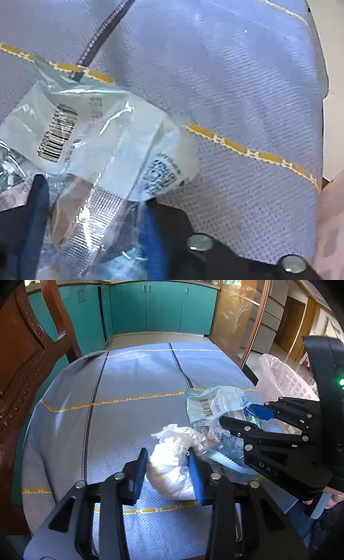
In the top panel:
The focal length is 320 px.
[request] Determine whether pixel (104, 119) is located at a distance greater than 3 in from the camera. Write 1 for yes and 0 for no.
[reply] 1
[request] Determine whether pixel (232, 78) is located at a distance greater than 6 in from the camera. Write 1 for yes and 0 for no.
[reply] 1
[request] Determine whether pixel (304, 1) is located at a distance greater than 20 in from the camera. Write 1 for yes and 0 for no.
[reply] 0
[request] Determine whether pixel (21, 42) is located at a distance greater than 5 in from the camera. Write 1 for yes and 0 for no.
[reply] 1
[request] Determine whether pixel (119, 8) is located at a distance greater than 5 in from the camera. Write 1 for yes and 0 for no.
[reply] 1
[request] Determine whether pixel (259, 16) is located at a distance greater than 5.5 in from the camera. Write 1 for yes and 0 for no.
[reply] 1
